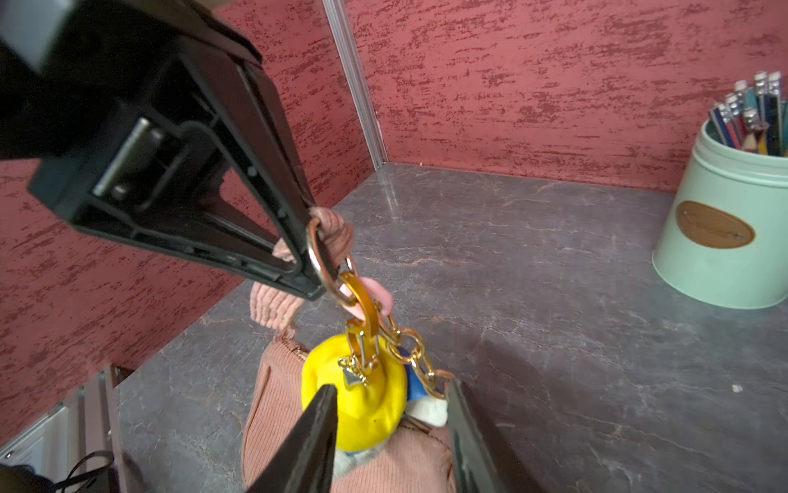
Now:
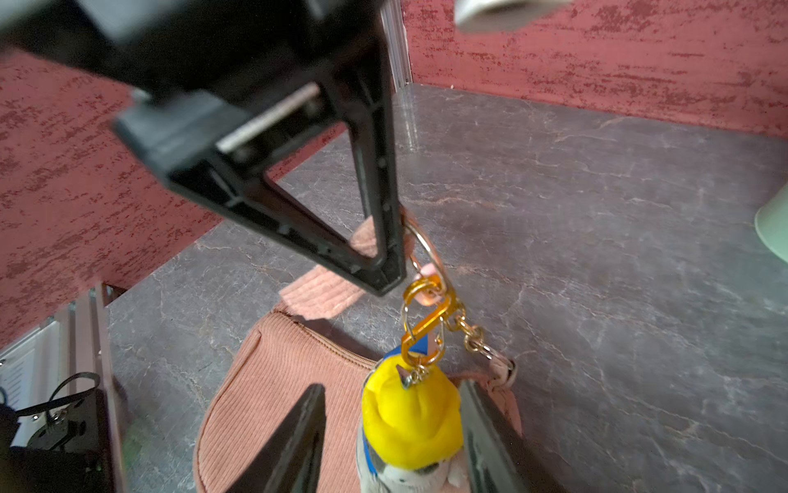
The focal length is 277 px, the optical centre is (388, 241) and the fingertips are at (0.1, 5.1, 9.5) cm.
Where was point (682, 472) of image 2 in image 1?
[612, 468]
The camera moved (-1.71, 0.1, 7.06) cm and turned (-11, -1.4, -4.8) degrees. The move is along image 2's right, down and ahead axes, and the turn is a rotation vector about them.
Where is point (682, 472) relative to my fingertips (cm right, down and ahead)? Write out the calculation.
In image 1: (612, 468)
Lens distortion: small
Corrected for the turn = (612, 468) rotated by (11, 1.4, 4.8) degrees = (578, 409)
Disparity in x = 578 - 682 = -104 px
Pixels from centre = 578 - 388 = 190 px
Depth = (focal length * move right - pixels from centre * move ahead) / disparity = (277 * (-1.71) - 190 * 7.06) / (-104) = (-473.67 - 1341.4) / (-104) = -1815.07 / (-104) = 17.5 cm
Right of the camera ≈ 18.6 cm
Down from the camera ≈ 13.7 cm
From the fingertips = (right, down, depth) - fingertips = (18.6, 13.7, 17.5) - (0.1, 5.1, 9.5) = (18.5, 8.6, 8.0) cm
Would closing now pinch that exact spot? no
